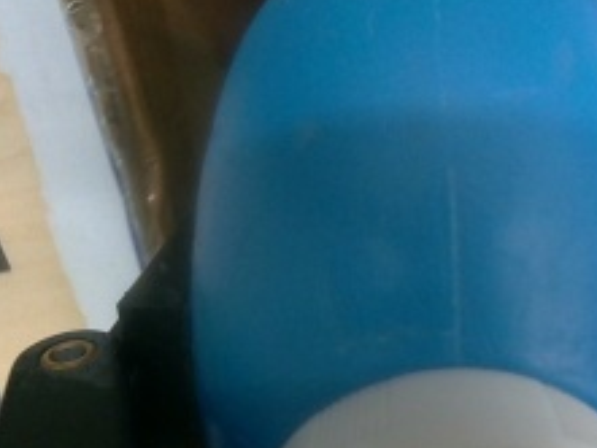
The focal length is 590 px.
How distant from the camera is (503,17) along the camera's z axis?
71 mm

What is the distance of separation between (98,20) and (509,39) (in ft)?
0.194

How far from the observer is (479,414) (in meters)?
0.055

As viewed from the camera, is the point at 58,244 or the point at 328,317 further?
the point at 58,244

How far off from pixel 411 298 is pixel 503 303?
0.010 metres

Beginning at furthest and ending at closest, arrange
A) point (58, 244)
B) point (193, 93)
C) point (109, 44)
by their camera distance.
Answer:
1. point (58, 244)
2. point (193, 93)
3. point (109, 44)

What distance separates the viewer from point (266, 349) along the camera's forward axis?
0.068m

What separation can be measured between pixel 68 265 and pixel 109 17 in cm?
23.7

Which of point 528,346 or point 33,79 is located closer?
point 528,346

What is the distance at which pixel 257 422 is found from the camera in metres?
0.069

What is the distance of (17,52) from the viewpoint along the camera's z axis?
264 mm

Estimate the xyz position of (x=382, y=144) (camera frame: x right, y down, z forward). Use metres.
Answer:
(0.010, -0.009, 0.067)

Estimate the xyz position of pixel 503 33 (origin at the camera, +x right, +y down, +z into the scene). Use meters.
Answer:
(0.025, -0.023, 0.070)

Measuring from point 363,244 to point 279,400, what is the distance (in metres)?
0.020

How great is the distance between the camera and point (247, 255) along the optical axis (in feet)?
0.233

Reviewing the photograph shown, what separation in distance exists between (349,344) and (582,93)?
41mm

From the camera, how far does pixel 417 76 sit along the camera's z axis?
0.068 m

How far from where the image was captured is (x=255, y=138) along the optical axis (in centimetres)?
7.3

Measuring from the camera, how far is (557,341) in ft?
0.205

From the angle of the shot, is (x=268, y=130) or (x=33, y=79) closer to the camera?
(x=268, y=130)

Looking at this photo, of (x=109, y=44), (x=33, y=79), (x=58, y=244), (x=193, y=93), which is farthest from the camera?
(x=58, y=244)

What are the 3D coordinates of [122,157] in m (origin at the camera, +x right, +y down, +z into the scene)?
(-0.028, -0.011, 0.098)

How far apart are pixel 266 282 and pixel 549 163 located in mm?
36
